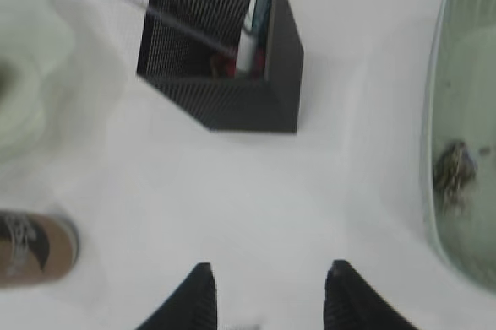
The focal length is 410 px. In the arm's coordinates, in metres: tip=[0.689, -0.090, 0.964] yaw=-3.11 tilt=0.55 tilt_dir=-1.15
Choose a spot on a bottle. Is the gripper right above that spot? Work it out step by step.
Bottle: pixel (34, 247)
Going straight down, the gripper lands at: (318, 240)
Error right in the picture ≈ -0.188 m
Error up in the picture ≈ -0.003 m
Picture right, in the arm's axes = (cos(yaw), sin(yaw)) = (cos(-3.11), sin(-3.11)) = (-1.000, -0.032)
Picture up, in the arm's axes = (-sin(yaw), cos(yaw)) = (0.032, -1.000)
Move = error right × picture right + error up × picture up = -0.188 × (-1.000, -0.032) + (-0.003) × (0.032, -1.000) = (0.188, 0.009) m
New position = tip + move = (0.689, -0.090) + (0.188, 0.009) = (0.877, -0.081) m
Distance to move = √(0.188² + 0.009²) = 0.188 m
Lined up (within 0.02 m)? 0.188 ≥ 0.02, so no
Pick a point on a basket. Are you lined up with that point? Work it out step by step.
Basket: pixel (438, 246)
Going straight down, the gripper lands at: (318, 240)
Error right in the picture ≈ 0.063 m
Error up in the picture ≈ 0.003 m
Picture right, in the arm's axes = (cos(yaw), sin(yaw)) = (cos(-3.11), sin(-3.11)) = (-1.000, -0.032)
Picture up, in the arm's axes = (-sin(yaw), cos(yaw)) = (0.032, -1.000)
Move = error right × picture right + error up × picture up = 0.063 × (-1.000, -0.032) + 0.003 × (0.032, -1.000) = (-0.063, -0.005) m
New position = tip + move = (0.689, -0.090) + (-0.063, -0.005) = (0.626, -0.095) m
Distance to move = √((-0.063)² + (-0.005)²) = 0.063 m
Lined up (within 0.02 m)? 0.063 ≥ 0.02, so no
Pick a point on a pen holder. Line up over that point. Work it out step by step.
Pen holder: pixel (228, 93)
Going straight down, the gripper lands at: (318, 240)
Error right in the picture ≈ -0.043 m
Error up in the picture ≈ 0.086 m
Picture right, in the arm's axes = (cos(yaw), sin(yaw)) = (cos(-3.11), sin(-3.11)) = (-1.000, -0.032)
Picture up, in the arm's axes = (-sin(yaw), cos(yaw)) = (0.032, -1.000)
Move = error right × picture right + error up × picture up = -0.043 × (-1.000, -0.032) + 0.086 × (0.032, -1.000) = (0.046, -0.085) m
New position = tip + move = (0.689, -0.090) + (0.046, -0.085) = (0.735, -0.175) m
Distance to move = √(0.046² + (-0.085)²) = 0.097 m
Lined up already (within 0.02 m)? 0.097 ≥ 0.02, so no
